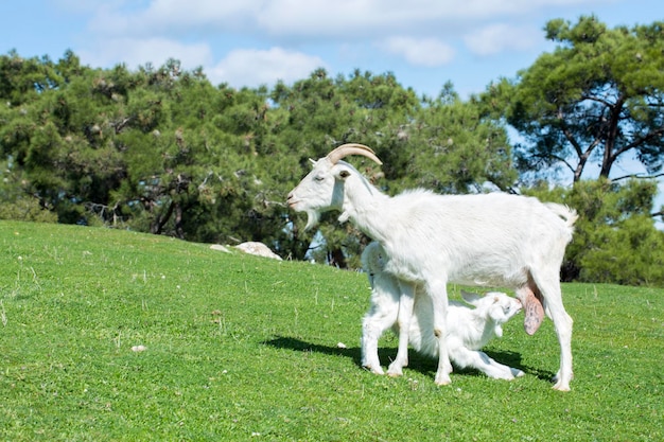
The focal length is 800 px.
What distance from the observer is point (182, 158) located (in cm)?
3055

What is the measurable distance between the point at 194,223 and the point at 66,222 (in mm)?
5272

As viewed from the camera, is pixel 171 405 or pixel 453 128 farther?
pixel 453 128

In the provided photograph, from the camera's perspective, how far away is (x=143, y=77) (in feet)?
112

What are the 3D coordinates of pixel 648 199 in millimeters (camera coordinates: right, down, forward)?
(10835, -726, 27344)

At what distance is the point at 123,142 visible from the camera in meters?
31.2

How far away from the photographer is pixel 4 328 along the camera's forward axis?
9.22 metres

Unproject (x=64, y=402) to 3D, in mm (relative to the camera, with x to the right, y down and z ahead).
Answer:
(-2316, 1569, 6910)

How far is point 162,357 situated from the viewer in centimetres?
843

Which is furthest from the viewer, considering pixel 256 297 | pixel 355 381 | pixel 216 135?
pixel 216 135

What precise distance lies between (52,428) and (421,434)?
3.07 meters

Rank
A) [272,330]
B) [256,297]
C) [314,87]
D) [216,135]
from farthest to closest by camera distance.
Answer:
[314,87], [216,135], [256,297], [272,330]

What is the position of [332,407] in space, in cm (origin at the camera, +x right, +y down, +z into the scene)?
(0, 172, 736)

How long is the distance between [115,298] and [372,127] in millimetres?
22303

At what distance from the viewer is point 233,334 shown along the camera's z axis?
10.1 metres

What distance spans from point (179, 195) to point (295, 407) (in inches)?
957

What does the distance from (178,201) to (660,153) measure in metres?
20.2

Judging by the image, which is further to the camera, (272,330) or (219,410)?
(272,330)

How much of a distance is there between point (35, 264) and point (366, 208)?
735cm

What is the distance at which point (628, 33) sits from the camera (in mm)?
32812

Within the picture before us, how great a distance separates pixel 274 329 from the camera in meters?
10.8

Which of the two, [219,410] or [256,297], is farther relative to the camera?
[256,297]

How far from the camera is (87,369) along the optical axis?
7.75 metres
